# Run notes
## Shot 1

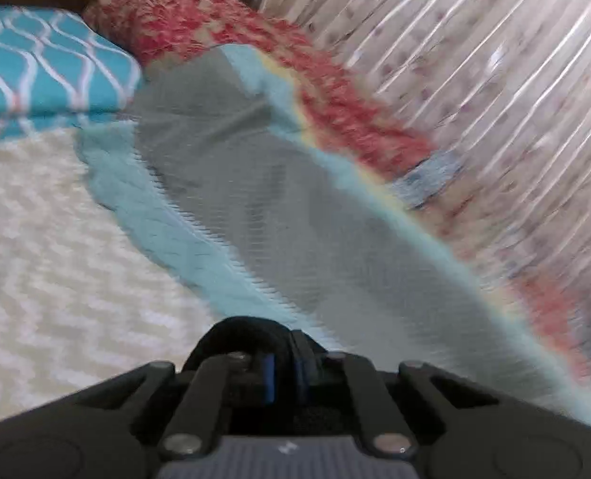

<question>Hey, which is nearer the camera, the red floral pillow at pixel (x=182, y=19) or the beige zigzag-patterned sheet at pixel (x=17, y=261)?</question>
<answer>the beige zigzag-patterned sheet</answer>
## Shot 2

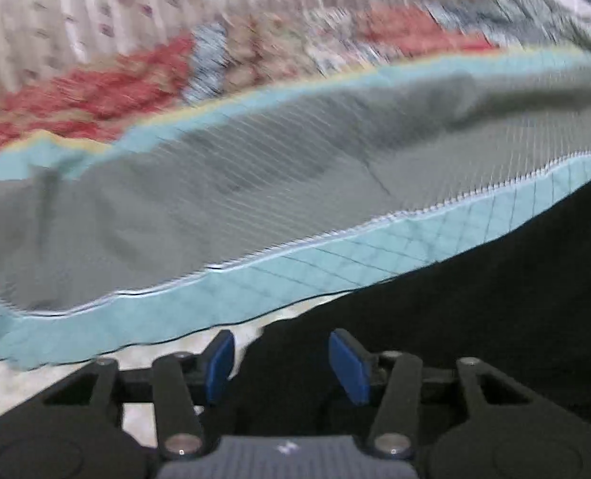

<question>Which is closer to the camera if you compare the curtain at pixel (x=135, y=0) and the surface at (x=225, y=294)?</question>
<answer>the surface at (x=225, y=294)</answer>
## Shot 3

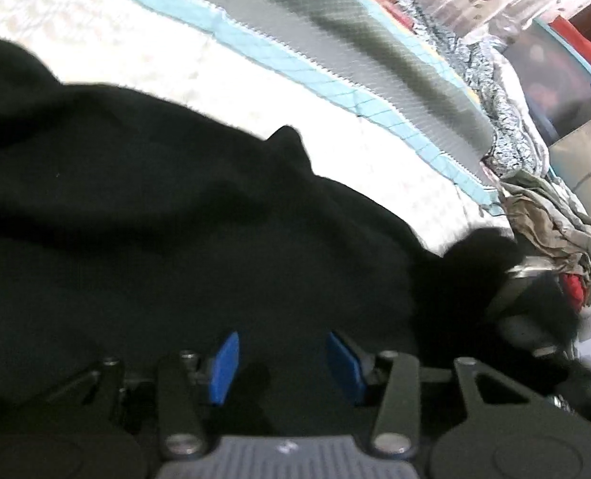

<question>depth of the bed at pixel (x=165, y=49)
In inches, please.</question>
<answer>11.4 inches</answer>
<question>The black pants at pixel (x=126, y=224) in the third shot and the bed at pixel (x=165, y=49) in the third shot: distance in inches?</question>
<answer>8.8 inches</answer>
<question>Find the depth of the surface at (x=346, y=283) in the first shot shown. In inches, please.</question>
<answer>19.1 inches</answer>
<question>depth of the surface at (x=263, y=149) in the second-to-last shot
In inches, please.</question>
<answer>18.8 inches</answer>
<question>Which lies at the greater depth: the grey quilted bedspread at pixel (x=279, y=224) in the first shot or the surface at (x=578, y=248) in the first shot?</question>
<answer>the surface at (x=578, y=248) in the first shot</answer>
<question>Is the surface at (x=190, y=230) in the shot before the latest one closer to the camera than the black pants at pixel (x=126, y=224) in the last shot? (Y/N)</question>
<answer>N</answer>
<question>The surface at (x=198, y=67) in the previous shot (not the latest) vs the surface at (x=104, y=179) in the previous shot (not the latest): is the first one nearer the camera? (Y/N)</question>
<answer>N</answer>
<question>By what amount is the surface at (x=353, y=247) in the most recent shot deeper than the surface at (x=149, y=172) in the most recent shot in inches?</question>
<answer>3.0 inches</answer>
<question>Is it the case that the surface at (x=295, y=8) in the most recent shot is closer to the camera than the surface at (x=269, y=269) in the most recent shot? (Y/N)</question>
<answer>N</answer>
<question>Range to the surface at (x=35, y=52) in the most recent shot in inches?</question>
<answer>7.3 inches</answer>
